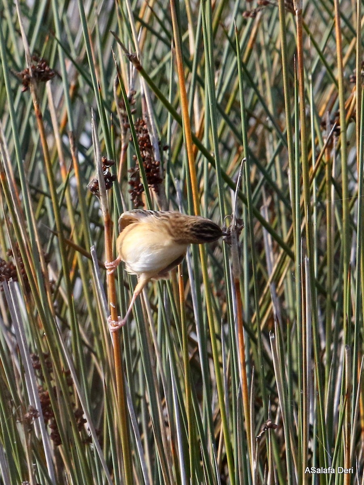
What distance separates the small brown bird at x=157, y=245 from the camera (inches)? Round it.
22
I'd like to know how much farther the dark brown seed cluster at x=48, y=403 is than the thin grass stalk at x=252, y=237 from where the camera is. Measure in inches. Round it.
3
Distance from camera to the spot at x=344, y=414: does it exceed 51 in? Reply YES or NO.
NO.
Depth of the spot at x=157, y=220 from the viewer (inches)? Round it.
22
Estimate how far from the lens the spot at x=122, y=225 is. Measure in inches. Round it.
23
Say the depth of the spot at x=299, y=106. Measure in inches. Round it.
22
